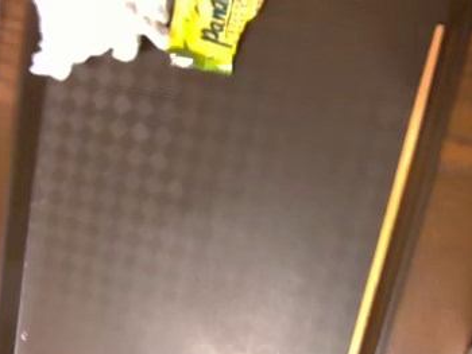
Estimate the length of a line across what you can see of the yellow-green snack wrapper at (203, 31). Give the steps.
Actual size ~ 4.5 cm
Edges: (172, 28), (240, 36)
Size in pixels = sqrt((240 - 172)**2 + (36 - 28)**2) = 68 px
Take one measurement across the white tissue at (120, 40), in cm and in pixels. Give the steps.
Actual size ~ 8.7 cm
Edges: (41, 40), (167, 40)
Size in pixels = 167 - 41 = 126 px
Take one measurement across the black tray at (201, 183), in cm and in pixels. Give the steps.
Actual size ~ 30.6 cm
Edges: (10, 204), (410, 250)
Size in pixels = sqrt((410 - 10)**2 + (250 - 204)**2) = 403 px
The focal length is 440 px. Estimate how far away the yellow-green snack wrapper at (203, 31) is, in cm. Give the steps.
Depth = focal length * actual size / size in pixels = 440 * 4.5 / 68 = 29.1 cm
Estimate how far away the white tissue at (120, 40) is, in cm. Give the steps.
Depth = focal length * actual size / size in pixels = 440 * 8.7 / 126 = 30.4 cm
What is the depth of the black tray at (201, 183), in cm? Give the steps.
Depth = focal length * actual size / size in pixels = 440 * 30.6 / 403 = 33.4 cm
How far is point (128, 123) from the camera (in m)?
0.32
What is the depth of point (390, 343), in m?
0.30
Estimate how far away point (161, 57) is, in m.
0.31
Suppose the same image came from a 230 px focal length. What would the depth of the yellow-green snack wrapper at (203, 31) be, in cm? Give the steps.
Depth = focal length * actual size / size in pixels = 230 * 4.5 / 68 = 15.2 cm
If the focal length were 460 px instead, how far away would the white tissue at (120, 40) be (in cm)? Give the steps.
Depth = focal length * actual size / size in pixels = 460 * 8.7 / 126 = 31.8 cm
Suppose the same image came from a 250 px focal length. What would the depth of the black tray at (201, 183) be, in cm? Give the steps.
Depth = focal length * actual size / size in pixels = 250 * 30.6 / 403 = 19.0 cm
